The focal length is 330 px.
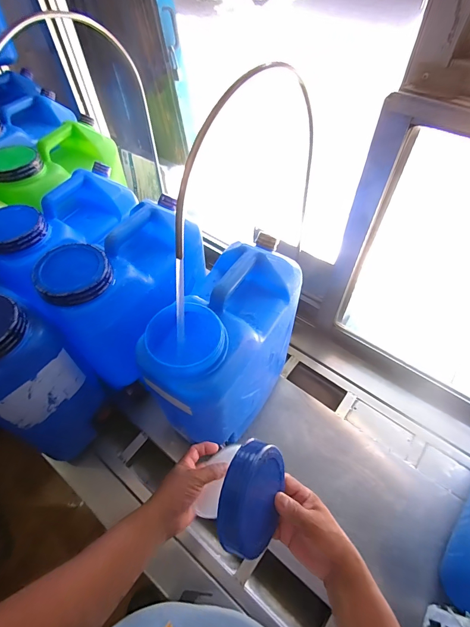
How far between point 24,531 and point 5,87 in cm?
164.8

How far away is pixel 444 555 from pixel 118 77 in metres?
2.018

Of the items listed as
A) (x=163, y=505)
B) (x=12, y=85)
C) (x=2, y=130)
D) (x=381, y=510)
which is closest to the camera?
(x=163, y=505)

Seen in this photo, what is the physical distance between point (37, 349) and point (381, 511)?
2.471 ft

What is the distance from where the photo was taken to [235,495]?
1.130ft

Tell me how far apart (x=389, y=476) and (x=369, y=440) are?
3.31 inches

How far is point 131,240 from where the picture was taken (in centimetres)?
63.1

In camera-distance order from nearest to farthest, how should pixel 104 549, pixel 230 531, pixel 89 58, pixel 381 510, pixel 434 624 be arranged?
pixel 230 531 → pixel 104 549 → pixel 434 624 → pixel 381 510 → pixel 89 58

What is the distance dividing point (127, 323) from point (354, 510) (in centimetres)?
62.5

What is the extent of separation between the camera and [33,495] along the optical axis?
1.351m

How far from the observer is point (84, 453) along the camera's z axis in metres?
0.775

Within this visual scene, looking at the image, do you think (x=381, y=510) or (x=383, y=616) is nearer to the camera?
(x=383, y=616)

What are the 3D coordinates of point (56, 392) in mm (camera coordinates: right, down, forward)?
(-318, 141, 589)

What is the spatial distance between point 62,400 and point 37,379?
0.085m

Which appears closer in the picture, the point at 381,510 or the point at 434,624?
the point at 434,624

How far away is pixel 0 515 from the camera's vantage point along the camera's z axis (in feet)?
4.232

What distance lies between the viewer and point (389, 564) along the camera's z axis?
2.173 ft

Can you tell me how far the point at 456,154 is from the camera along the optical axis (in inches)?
38.21

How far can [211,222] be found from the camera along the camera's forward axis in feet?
5.130

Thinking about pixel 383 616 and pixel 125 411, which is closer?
pixel 383 616

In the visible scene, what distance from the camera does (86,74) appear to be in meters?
1.046

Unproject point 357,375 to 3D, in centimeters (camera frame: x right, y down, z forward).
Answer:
(34.1, 17.1, 91.9)

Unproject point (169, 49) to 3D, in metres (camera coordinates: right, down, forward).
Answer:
(-0.250, -1.013, 1.271)
